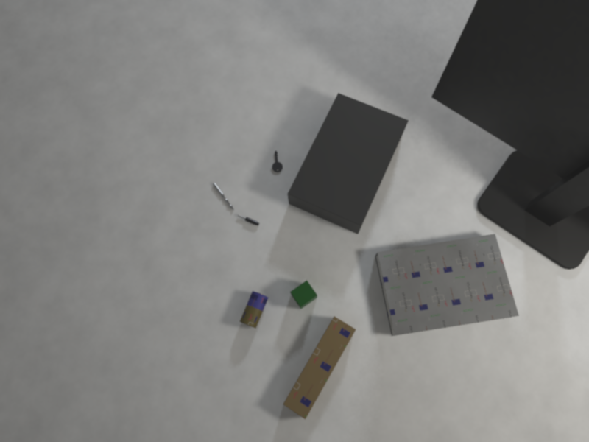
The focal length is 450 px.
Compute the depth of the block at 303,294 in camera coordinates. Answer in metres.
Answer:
0.817
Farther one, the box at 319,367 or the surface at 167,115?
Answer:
surface at 167,115
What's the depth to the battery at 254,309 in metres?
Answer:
0.822
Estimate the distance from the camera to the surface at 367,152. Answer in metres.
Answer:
0.872
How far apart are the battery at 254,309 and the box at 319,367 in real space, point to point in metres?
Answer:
0.155
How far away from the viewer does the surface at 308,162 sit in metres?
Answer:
0.870
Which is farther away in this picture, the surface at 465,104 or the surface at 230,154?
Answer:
surface at 230,154
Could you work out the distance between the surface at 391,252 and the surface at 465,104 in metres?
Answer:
0.294
